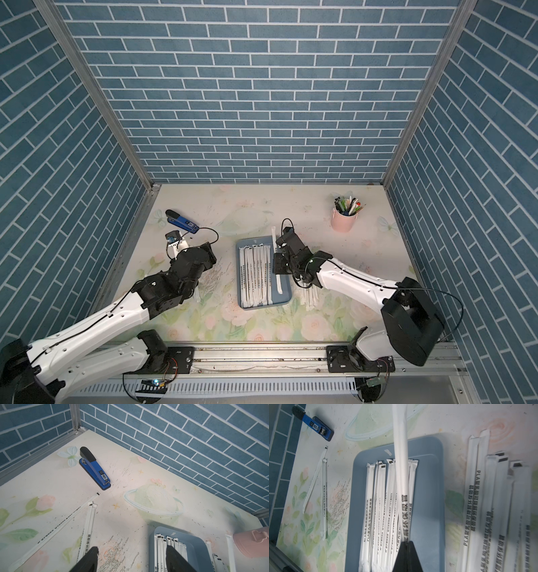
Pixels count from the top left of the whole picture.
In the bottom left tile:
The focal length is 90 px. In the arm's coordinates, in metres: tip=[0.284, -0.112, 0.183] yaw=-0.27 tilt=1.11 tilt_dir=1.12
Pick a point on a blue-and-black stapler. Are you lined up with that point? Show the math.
Blue-and-black stapler: at (94, 469)
Spot straight below the gripper: (106, 557)
Gap right in the image ≈ -0.079 m
Gap up in the image ≈ 0.228 m
Image right, in the arm's axes = (cos(yaw), sin(yaw)) = (cos(-0.27), sin(-0.27)) = (0.964, -0.267)
Image up, in the arm's axes = (-sin(yaw), cos(yaw)) = (0.267, 0.964)
Move = gap right * image right + gap up * image up = -0.079 * (0.964, -0.267) + 0.228 * (0.267, 0.964) = (-0.015, 0.241) m
New position = tip + move = (0.284, -0.112) + (-0.015, 0.241) = (0.269, 0.129) m
Distance to move = sqrt((-0.015)^2 + 0.241^2) = 0.241 m
Lined up (within 0.02 m)? 0.241 >= 0.02, so no
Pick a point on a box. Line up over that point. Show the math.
Box: at (196, 549)
Spot straight below the gripper: (106, 557)
Gap right in the image ≈ 0.290 m
Gap up in the image ≈ 0.023 m
Image right, in the arm's axes = (cos(yaw), sin(yaw)) = (cos(-0.27), sin(-0.27)) = (0.964, -0.267)
Image up, in the arm's axes = (-sin(yaw), cos(yaw)) = (0.267, 0.964)
Move = gap right * image right + gap up * image up = 0.290 * (0.964, -0.267) + 0.023 * (0.267, 0.964) = (0.286, -0.055) m
New position = tip + move = (0.284, -0.112) + (0.286, -0.055) = (0.570, -0.167) m
Distance to move = sqrt(0.286^2 + (-0.055)^2) = 0.291 m
Lined up before moving (within 0.02 m)? 0.291 >= 0.02, so no
